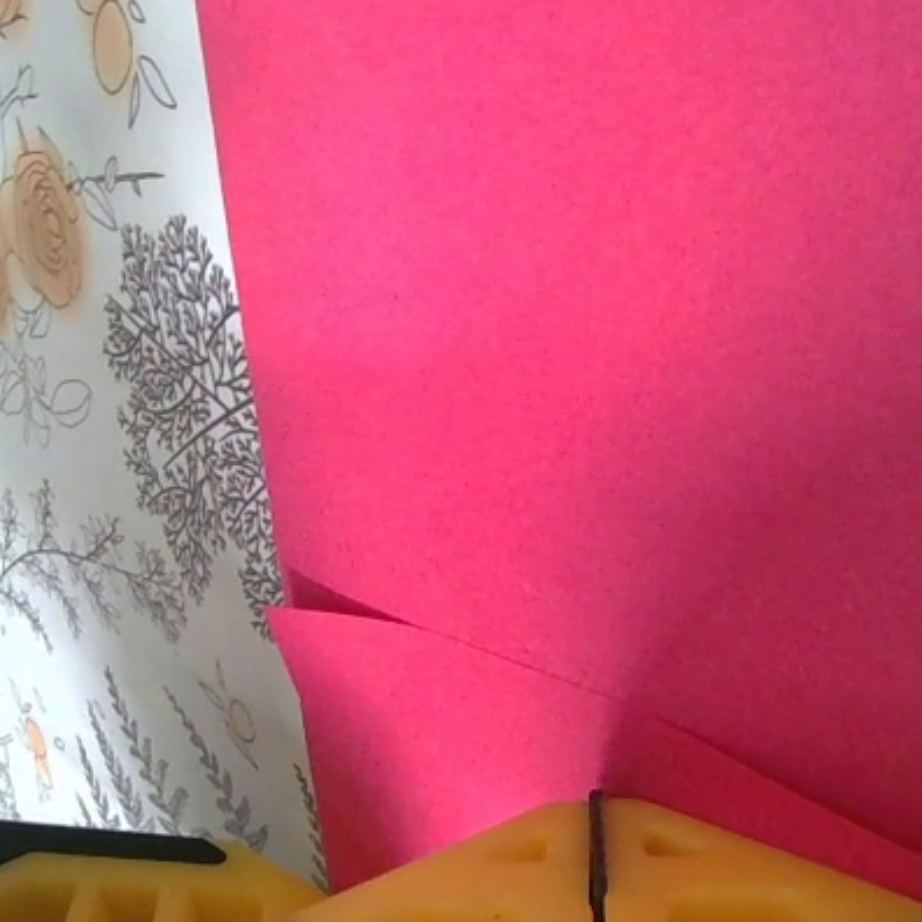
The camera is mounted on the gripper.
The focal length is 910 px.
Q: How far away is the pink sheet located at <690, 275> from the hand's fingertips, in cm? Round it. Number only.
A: 6
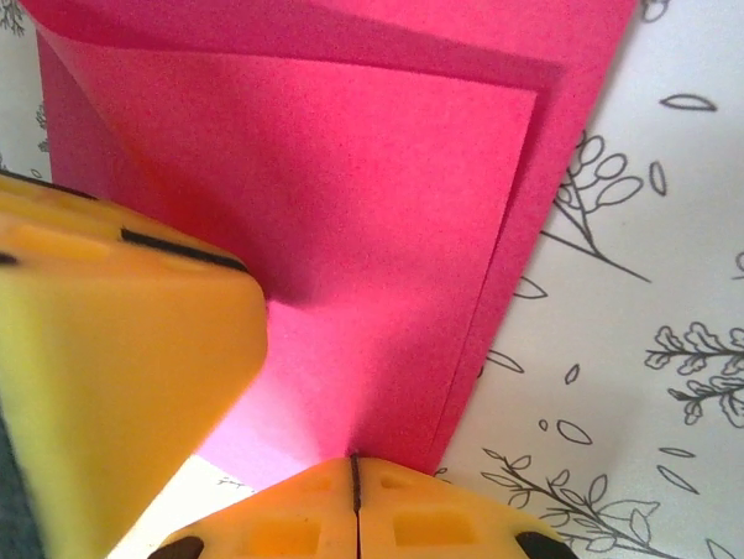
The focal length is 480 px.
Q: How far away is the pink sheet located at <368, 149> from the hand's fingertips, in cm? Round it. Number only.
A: 6
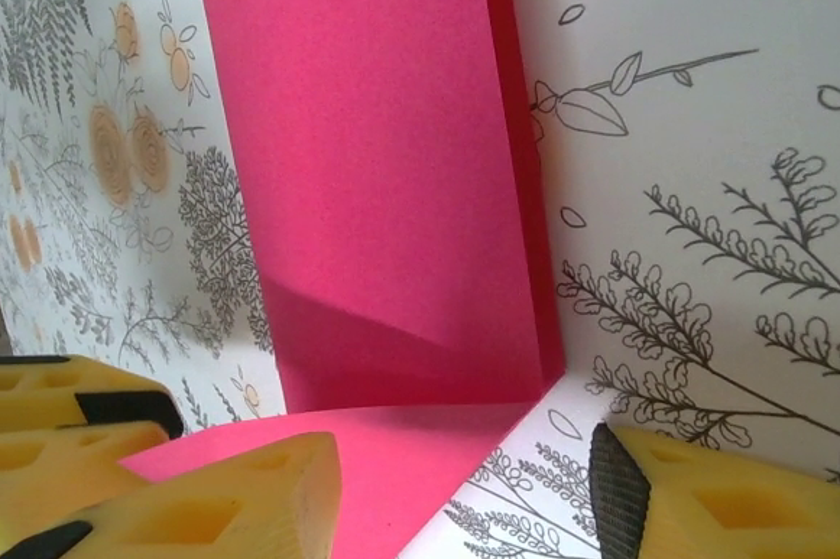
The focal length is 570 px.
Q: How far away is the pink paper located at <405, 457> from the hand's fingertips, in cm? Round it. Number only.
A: 3
